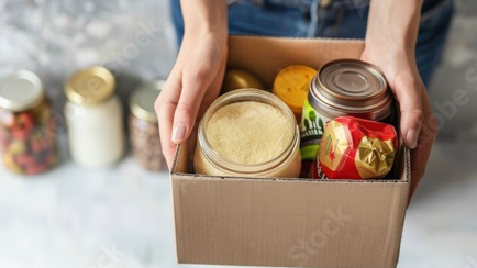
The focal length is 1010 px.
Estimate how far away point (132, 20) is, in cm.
147.1
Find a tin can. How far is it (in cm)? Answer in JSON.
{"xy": [342, 101], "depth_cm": 91.8}
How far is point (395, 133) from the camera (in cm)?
89.8
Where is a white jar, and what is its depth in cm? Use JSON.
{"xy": [93, 118], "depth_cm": 148.9}
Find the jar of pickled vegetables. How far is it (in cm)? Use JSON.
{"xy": [24, 123], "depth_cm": 146.3}
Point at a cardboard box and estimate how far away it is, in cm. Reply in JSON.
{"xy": [289, 201], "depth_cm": 87.3}
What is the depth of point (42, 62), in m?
1.541
